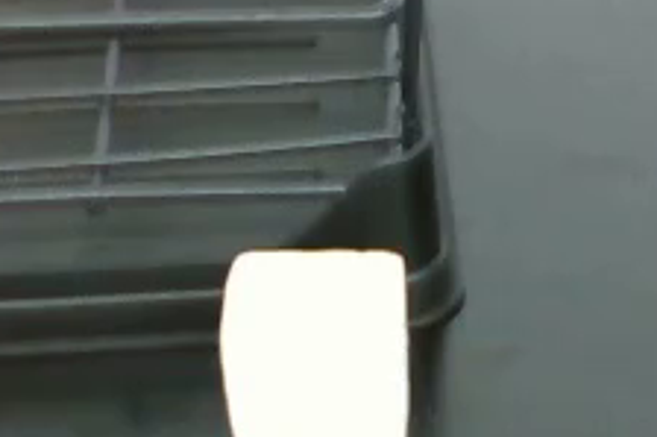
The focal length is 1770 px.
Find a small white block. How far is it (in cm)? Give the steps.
Position in the image: (315, 324)
Edge pixels: (221, 356), (406, 356)
Apparent size = 406 - 221 = 185 px
Real size: about 3.7 cm
Depth = focal length * real size / apparent size = 1770 * 3.7 / 185 = 35.4 cm
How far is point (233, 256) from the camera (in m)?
0.42
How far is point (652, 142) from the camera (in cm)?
46.6
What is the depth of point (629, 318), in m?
0.41
